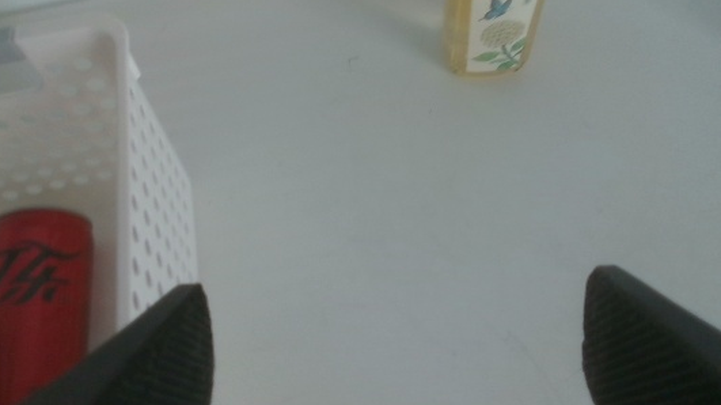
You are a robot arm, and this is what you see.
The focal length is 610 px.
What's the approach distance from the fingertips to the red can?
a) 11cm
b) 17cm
b)
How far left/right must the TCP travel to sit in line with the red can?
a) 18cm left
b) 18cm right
a)
